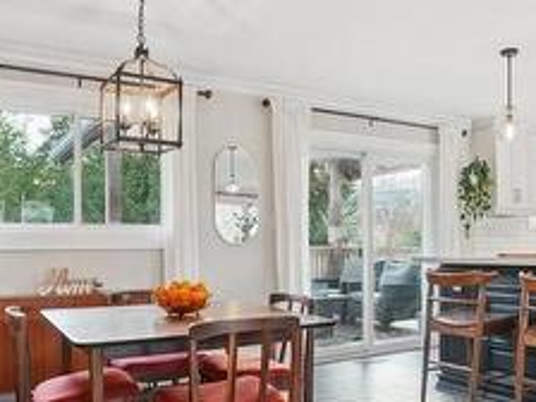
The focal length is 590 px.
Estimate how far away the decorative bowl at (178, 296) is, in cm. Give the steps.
Endpoints: (153, 297), (211, 297)
True size ≈ 25.8 cm
Apparent size = 211 − 153 = 58 px
Depth = focal length × true size / apparent size = 590 × 25.8 / 58 = 262.4 cm
